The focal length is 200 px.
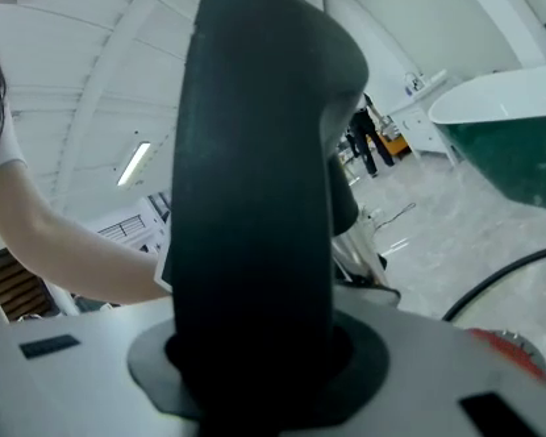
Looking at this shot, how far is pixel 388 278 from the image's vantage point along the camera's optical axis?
116.7 centimetres

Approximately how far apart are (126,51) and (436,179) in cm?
335.3

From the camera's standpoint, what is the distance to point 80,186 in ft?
8.60

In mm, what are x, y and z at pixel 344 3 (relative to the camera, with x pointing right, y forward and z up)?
(988, 1569, 2710)

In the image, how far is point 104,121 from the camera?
1900 mm

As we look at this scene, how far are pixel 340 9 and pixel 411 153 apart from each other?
94.44 inches

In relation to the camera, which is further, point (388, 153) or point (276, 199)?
point (388, 153)

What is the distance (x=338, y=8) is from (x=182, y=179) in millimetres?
3510

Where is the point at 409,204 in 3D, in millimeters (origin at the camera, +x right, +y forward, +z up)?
(1259, 1639, 86)

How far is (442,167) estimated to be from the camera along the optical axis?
1.63m

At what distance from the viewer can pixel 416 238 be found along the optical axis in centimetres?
125.2

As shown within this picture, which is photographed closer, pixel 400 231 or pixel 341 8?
pixel 400 231

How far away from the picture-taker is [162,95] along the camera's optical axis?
223.3 cm

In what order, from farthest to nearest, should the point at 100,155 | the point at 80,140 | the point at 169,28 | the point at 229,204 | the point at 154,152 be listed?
the point at 154,152, the point at 100,155, the point at 80,140, the point at 169,28, the point at 229,204

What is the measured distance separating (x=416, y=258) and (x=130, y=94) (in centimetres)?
330.4

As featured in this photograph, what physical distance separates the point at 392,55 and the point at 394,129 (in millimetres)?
1091

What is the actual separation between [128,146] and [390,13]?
4.22 meters

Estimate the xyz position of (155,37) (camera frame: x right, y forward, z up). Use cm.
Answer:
(-122.9, 132.0, 182.5)

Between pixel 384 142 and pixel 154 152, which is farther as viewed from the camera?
pixel 154 152

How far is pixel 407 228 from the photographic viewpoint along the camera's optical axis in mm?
1420

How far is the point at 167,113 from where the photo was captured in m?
2.69

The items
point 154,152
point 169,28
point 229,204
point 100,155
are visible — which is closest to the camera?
point 229,204

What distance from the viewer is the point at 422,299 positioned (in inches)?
34.08
